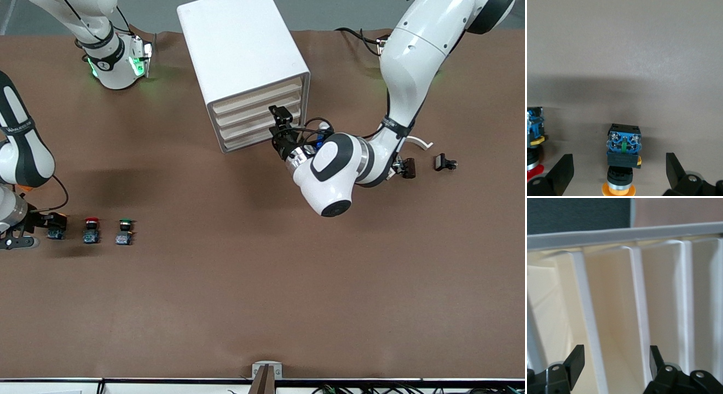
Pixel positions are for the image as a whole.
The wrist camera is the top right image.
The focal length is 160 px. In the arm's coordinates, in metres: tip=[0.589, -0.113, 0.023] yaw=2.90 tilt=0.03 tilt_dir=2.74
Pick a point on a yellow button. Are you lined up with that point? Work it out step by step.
Yellow button: at (623, 159)
Going straight down, the gripper lands at: (619, 151)
Offset right in the picture ≈ 0.003 m
Offset up in the picture ≈ -0.008 m
Picture right, in the arm's axes = (cos(yaw), sin(yaw)) = (cos(2.90), sin(2.90)) = (-0.971, 0.239)
Picture up, in the arm's axes = (-sin(yaw), cos(yaw)) = (-0.239, -0.971)
Move = offset right × picture right + offset up × picture up = 0.003 × (-0.971, 0.239) + (-0.008) × (-0.239, -0.971) = (-0.001, 0.008) m
Goal = tip + move = (0.589, -0.113) + (-0.001, 0.008) = (0.588, -0.105) m
Distance to move = √((-0.001)² + 0.008²) = 0.008 m
Lined up (within 0.02 m)? 0.008 < 0.02, so yes
